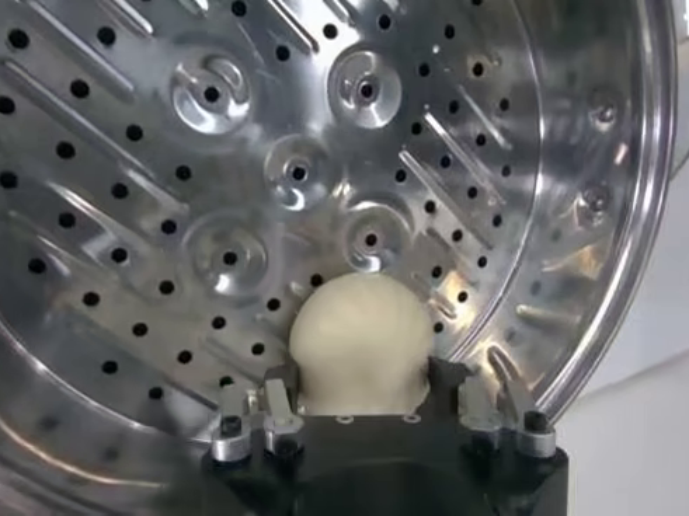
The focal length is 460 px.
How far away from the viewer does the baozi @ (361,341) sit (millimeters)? approx. 228 mm
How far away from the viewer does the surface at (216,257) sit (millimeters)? approx. 216 mm
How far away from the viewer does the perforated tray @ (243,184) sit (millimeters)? approx. 212 mm
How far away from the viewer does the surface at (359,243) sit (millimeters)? approx. 237 mm
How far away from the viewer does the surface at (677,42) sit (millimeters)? approx. 191 mm
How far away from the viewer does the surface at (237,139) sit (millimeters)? approx. 206 mm
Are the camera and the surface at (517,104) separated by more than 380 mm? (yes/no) no
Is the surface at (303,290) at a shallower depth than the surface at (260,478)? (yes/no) no
